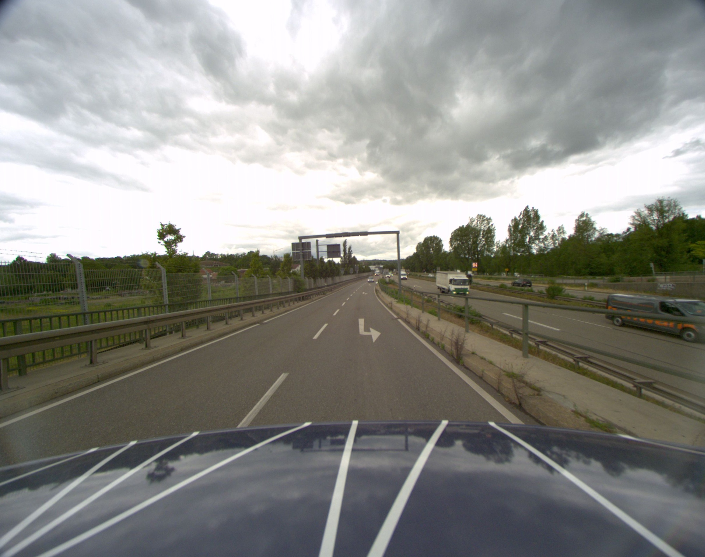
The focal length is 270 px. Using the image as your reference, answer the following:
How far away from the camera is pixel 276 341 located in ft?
27.0

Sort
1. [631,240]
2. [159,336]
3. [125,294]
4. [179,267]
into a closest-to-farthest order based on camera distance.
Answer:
1. [125,294]
2. [159,336]
3. [179,267]
4. [631,240]

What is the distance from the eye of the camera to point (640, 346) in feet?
40.3

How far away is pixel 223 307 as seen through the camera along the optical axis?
11641 mm

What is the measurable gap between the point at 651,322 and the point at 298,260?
28408 millimetres

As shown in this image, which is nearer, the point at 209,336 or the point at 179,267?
the point at 209,336

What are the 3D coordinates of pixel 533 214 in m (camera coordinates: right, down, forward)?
(49.22, -17.37, 72.65)

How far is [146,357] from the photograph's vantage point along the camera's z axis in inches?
247

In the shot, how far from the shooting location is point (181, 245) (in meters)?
11.5

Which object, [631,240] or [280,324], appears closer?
[280,324]

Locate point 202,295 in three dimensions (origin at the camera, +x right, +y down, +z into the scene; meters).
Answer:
(-6.64, 0.76, 11.74)

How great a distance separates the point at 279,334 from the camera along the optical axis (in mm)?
9513

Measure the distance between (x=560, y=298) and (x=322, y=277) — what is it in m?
30.1

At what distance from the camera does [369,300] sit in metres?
25.0

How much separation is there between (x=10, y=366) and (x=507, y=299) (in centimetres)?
3503

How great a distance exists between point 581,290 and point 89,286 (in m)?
50.0

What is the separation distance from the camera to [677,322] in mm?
13780

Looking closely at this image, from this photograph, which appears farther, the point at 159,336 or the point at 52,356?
the point at 159,336

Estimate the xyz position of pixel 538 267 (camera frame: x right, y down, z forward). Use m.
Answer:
(54.16, -3.09, 77.08)

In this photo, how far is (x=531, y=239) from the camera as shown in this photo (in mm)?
68461

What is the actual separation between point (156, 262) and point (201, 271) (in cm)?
172

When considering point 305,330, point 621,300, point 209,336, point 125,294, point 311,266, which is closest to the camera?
point 125,294

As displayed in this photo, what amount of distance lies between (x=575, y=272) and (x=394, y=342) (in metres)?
73.1
